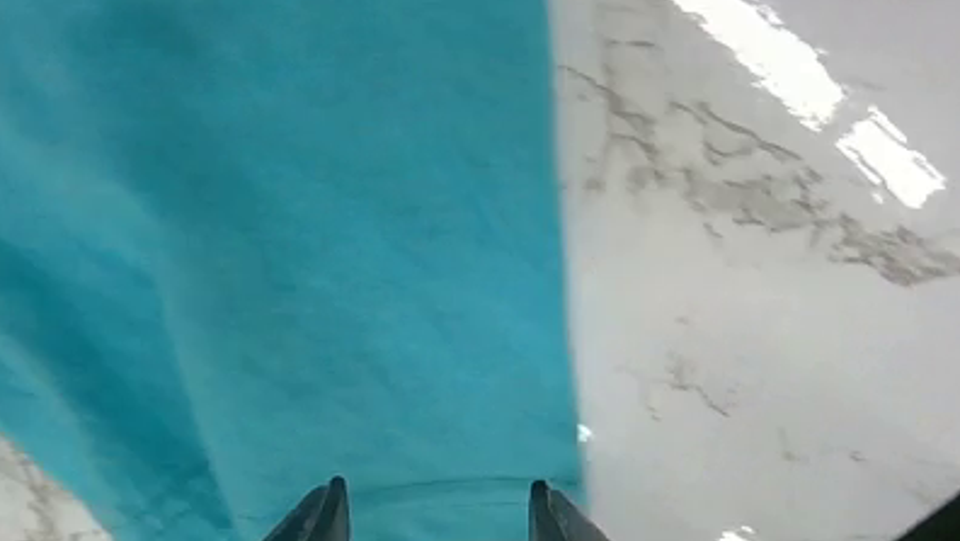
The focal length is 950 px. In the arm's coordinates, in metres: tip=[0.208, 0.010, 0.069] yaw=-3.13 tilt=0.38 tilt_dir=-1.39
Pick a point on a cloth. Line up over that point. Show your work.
Cloth: pixel (115, 137)
Spot straight below the gripper: (452, 357)
Error right in the image ≈ -0.064 m
Error up in the image ≈ 0.044 m
Image right, in the arm's axes = (cos(yaw), sin(yaw)) = (cos(-3.13), sin(-3.13)) = (-1.000, -0.012)
Image up, in the arm's axes = (-sin(yaw), cos(yaw)) = (0.012, -1.000)
Move = error right * image right + error up * image up = -0.064 * (-1.000, -0.012) + 0.044 * (0.012, -1.000) = (0.065, -0.043) m
Target = tip + move = (0.208, 0.010) + (0.065, -0.043) = (0.273, -0.033) m
Length of the move = sqrt(0.065^2 + (-0.043)^2) = 0.078 m
Lined up already (within 0.02 m)? 0.078 >= 0.02, so no
